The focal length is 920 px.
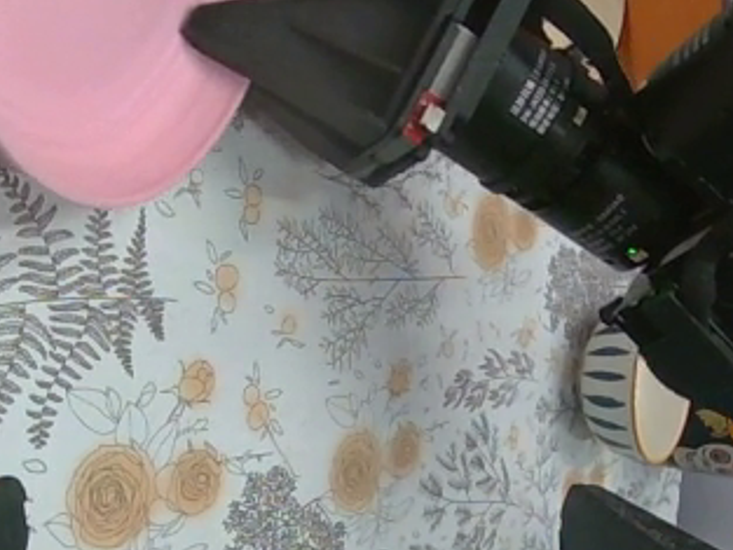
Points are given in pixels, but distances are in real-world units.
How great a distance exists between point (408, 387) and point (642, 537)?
0.362 meters

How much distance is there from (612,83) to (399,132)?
9.8 centimetres

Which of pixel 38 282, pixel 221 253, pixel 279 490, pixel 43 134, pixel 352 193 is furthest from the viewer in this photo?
pixel 352 193

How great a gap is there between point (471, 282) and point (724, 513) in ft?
1.572

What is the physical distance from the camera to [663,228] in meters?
0.377

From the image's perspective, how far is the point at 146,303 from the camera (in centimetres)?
33.5

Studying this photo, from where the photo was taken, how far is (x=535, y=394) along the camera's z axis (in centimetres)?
59.0

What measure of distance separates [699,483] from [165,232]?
683mm

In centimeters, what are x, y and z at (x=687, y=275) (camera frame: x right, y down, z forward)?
(12.3, 0.1, 36.6)

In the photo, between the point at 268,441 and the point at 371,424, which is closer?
the point at 268,441

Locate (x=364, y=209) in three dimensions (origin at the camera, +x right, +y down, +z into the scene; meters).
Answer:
(-0.002, -0.030, 0.442)

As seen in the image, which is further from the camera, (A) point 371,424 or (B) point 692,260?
(A) point 371,424

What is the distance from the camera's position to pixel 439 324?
49.8cm

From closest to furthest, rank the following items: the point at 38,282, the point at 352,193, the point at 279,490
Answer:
the point at 38,282, the point at 279,490, the point at 352,193

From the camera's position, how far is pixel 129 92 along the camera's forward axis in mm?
310

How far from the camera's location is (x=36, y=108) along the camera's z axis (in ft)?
0.848

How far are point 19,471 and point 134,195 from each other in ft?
0.324

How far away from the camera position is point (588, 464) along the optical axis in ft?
2.180

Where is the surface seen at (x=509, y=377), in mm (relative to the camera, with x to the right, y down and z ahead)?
(86, 63, 563)

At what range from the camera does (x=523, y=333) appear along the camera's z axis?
57.5 cm

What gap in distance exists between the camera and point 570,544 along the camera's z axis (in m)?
0.143

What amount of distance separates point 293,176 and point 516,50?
0.106 metres

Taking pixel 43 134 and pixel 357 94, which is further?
pixel 357 94
